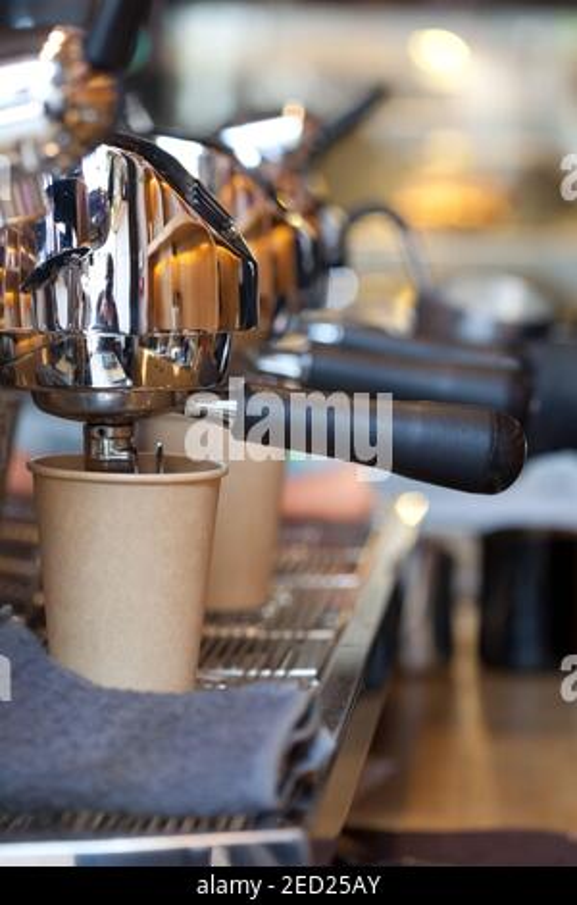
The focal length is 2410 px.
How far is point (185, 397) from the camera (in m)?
0.991
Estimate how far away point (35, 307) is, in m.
0.948
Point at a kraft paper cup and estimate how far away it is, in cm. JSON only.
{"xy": [125, 567], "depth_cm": 98.3}
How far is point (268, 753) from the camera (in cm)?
86.9
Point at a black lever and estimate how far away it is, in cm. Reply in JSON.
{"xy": [410, 438], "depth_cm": 96.9}
